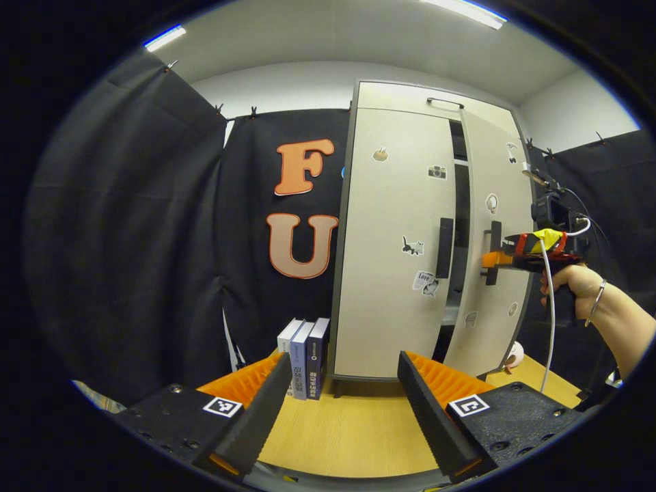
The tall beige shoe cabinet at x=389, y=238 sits 19 in from the camera.
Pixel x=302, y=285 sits 38 in from the camera.
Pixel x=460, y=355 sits 15 in from the camera.
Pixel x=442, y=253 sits 17 in from the camera.
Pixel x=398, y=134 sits 19 in from the camera.
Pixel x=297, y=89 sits 41 in from the camera.
